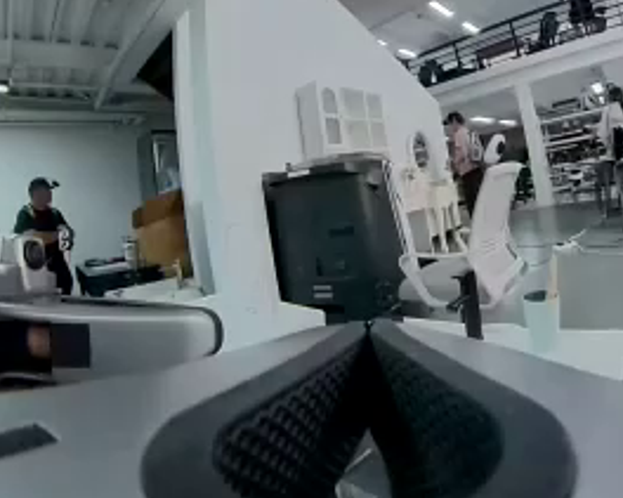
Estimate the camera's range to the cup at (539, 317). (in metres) 0.7
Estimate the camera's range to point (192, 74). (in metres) 1.7
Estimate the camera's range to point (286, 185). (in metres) 1.7
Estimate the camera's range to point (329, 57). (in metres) 3.2
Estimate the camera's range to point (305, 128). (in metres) 3.0
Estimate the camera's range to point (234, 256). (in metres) 1.7
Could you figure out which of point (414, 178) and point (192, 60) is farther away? point (414, 178)
